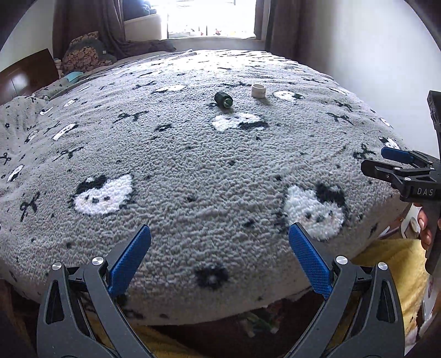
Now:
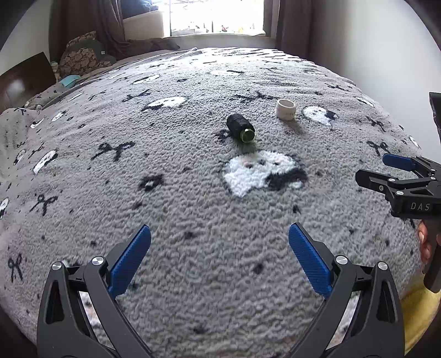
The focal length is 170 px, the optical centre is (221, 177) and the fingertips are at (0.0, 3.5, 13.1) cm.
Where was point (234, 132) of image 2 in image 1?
[218, 101]
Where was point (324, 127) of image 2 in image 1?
[289, 103]
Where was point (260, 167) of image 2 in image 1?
[235, 119]
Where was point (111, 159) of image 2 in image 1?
[131, 120]
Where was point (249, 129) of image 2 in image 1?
[229, 99]
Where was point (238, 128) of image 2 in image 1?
[221, 98]
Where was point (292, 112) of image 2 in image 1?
[262, 92]
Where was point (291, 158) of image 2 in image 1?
[257, 116]
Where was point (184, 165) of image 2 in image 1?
[185, 119]
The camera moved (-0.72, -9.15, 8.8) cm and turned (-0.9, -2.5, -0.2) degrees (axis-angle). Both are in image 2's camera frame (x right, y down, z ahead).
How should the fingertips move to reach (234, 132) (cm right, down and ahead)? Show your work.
Same point in image 1: (218, 101)
Lens distortion: too large to triangulate
Estimated depth ≈ 21.5 cm
Right of the camera ≈ 1.8 cm
Down from the camera ≈ -5.8 cm
From the fingertips = (right, down, depth) - fingertips = (1.8, -5.8, 21.5) - (0.0, 3.5, 13.1) = (1.8, -9.3, 8.4) cm
Would the fingertips close on that exact spot? no
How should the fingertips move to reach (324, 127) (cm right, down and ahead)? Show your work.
Same point in image 1: (289, 103)
Lens distortion: too large to triangulate
Estimated depth ≈ 25.2 cm
Right of the camera ≈ 18.3 cm
Down from the camera ≈ -8.8 cm
From the fingertips = (right, down, depth) - fingertips = (18.3, -8.8, 25.2) - (0.0, 3.5, 13.1) = (18.3, -12.3, 12.1) cm
Would the fingertips close on that exact spot? no
